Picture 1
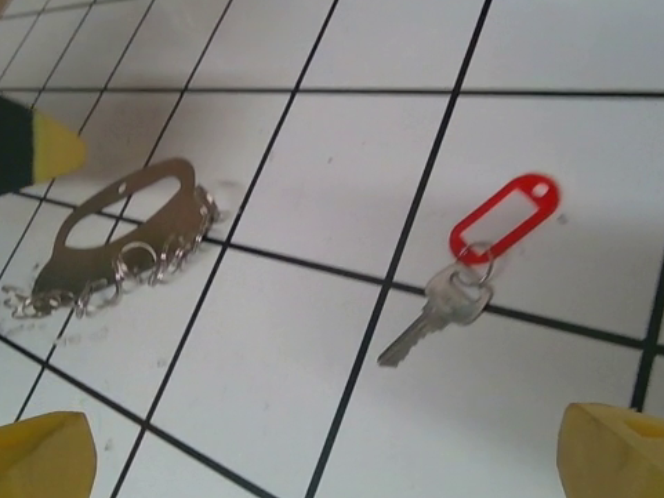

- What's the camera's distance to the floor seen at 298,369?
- Somewhere near 24.3 centimeters.
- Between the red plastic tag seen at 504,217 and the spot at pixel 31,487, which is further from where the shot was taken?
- The red plastic tag seen at 504,217 sits farther back.
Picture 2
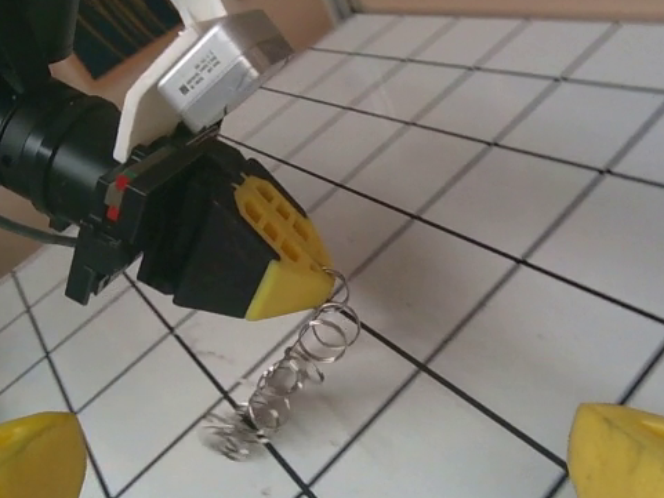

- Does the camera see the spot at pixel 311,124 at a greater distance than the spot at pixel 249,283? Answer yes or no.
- Yes.
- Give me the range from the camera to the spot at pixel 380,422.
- The depth is 32.6 centimeters.
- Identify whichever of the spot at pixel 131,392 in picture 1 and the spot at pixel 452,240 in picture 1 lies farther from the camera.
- The spot at pixel 131,392 in picture 1, by depth.
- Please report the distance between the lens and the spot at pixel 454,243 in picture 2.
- About 40.7 centimeters from the camera.
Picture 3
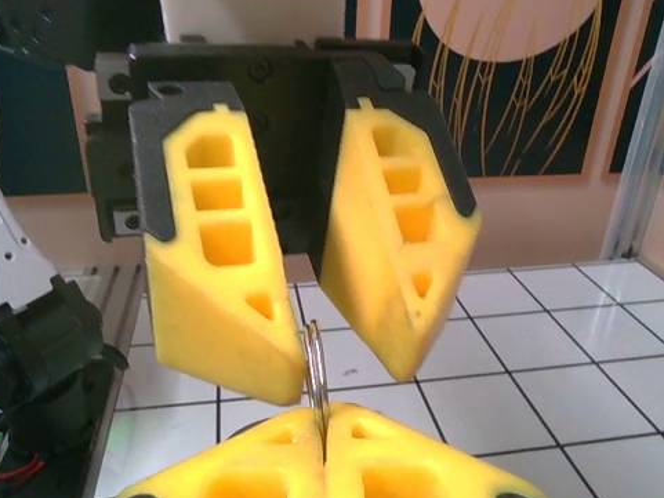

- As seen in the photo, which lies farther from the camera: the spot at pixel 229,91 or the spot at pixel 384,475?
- The spot at pixel 229,91 is further.
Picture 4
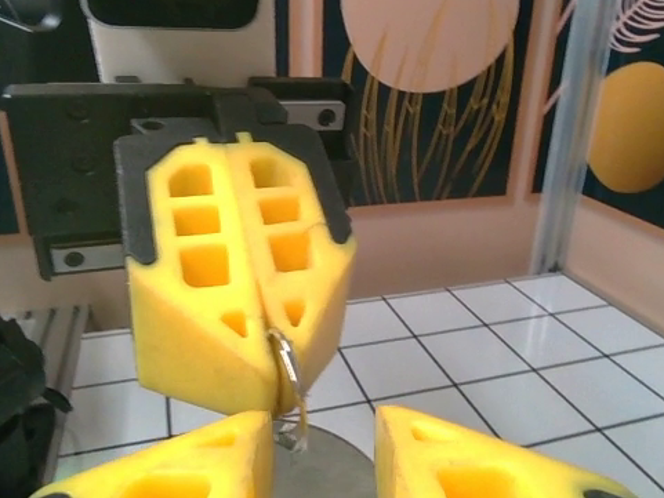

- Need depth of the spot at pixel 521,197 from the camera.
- I'd estimate 88.2 centimeters.
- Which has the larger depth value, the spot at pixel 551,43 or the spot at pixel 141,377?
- The spot at pixel 551,43, I'd say.
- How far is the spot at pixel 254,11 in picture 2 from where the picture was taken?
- Roughly 20.8 centimeters.
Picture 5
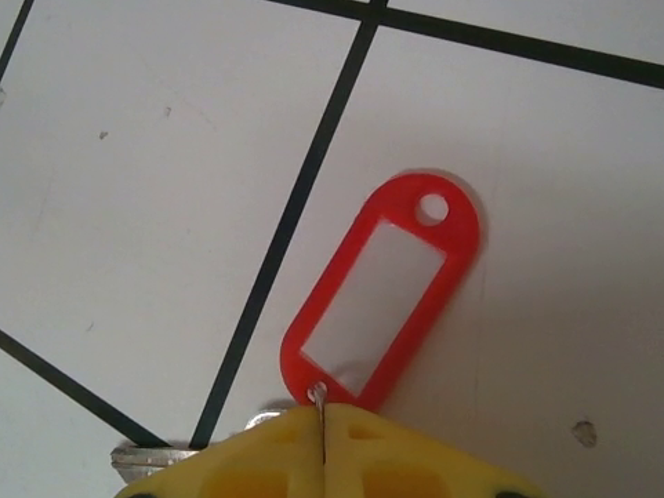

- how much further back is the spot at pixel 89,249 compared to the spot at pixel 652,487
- By about 4.3 centimeters.
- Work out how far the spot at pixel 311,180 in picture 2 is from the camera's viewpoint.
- It's 54.2 centimeters away.
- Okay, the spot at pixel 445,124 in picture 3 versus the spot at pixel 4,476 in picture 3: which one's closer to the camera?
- Should be the spot at pixel 445,124 in picture 3.
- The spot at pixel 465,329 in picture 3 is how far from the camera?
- Its depth is about 64.8 centimeters.
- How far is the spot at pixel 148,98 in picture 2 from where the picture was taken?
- Roughly 20.2 centimeters.
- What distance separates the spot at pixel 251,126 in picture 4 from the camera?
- I'd estimate 14.2 centimeters.
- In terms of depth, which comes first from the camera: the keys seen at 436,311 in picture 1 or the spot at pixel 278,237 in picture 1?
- the keys seen at 436,311 in picture 1
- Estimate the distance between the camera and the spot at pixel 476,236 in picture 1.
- It's roughly 22.8 centimeters from the lens.
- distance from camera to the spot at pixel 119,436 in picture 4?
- Around 50.9 centimeters.
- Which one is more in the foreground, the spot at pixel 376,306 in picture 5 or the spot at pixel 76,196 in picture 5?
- The spot at pixel 376,306 in picture 5, it seems.
